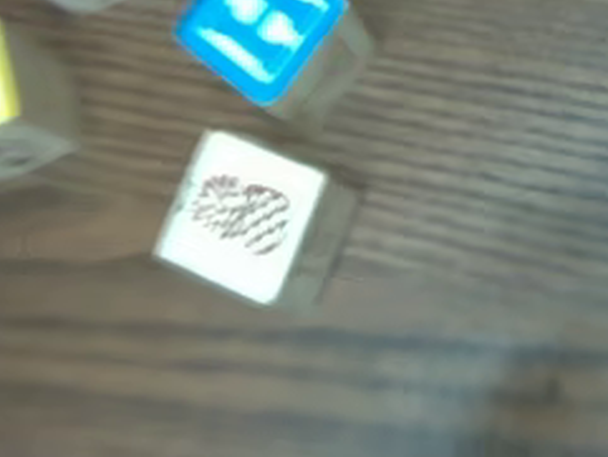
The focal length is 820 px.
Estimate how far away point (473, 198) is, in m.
0.199
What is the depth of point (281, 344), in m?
0.206
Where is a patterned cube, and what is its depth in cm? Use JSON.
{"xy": [271, 31], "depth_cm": 18.3}
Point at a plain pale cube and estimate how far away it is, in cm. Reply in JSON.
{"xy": [261, 213], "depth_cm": 17.9}
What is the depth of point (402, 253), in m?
0.202
